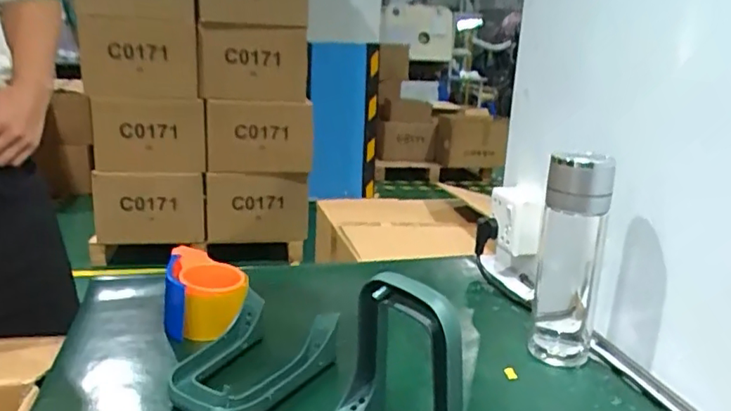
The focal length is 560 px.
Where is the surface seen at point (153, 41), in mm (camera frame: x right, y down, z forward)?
(-829, -642, 2183)

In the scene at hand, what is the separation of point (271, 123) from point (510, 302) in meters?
1.985

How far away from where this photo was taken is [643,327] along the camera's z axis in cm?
64.1

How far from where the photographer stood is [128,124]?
2393 millimetres

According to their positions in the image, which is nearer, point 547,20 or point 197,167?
point 547,20

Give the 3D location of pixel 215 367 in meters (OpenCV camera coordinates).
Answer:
(-0.161, 0.174, 0.599)

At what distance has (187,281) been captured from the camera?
0.694 m

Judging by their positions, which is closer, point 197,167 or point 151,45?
point 151,45

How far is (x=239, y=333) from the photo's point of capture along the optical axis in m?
0.649

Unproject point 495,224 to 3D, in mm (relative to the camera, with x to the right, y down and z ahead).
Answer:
(204, 30, 880)

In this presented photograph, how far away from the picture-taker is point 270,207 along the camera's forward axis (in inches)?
106.79

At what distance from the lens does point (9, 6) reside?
0.878 m

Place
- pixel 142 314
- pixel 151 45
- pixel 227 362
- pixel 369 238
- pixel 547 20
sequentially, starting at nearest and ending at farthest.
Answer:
pixel 227 362 < pixel 142 314 < pixel 547 20 < pixel 369 238 < pixel 151 45

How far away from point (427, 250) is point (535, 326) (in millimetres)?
437

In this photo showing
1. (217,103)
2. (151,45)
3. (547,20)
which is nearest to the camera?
(547,20)

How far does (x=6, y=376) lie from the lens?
0.581m

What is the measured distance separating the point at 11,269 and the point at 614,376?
2.759ft

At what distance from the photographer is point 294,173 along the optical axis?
2.734m

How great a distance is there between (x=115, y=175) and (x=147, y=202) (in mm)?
197

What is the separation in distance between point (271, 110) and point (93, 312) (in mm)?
1906

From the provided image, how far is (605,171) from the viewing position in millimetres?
590

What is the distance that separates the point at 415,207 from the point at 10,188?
0.830 metres

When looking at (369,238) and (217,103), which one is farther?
(217,103)
